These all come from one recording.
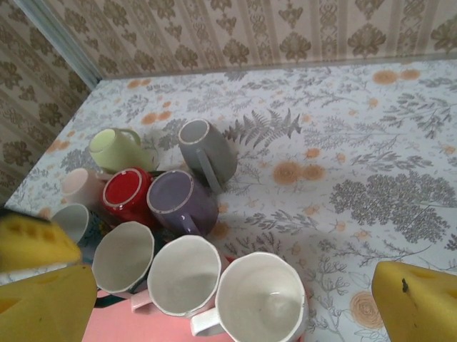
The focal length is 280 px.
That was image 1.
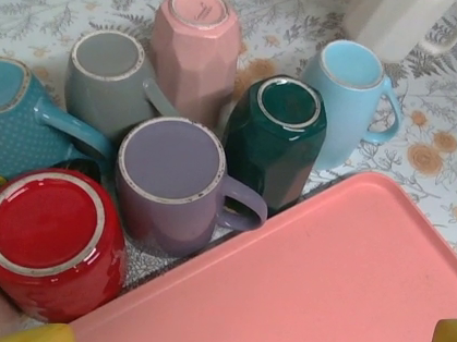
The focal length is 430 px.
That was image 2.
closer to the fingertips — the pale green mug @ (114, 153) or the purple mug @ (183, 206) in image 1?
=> The purple mug
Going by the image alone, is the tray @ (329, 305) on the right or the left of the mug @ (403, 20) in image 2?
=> Left
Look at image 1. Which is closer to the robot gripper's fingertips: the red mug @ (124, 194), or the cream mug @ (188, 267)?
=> The cream mug
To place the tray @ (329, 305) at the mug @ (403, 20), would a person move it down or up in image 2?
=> Up
